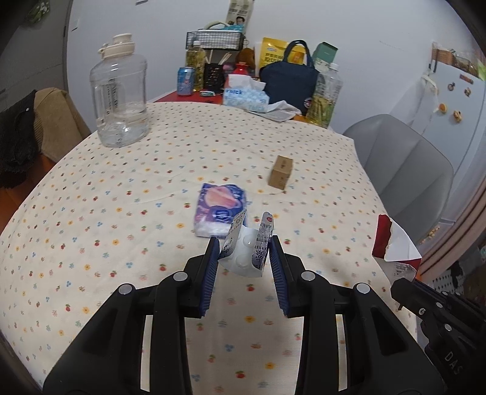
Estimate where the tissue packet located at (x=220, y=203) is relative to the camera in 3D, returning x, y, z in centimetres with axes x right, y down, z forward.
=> (-2.5, 1.1, 21.2)
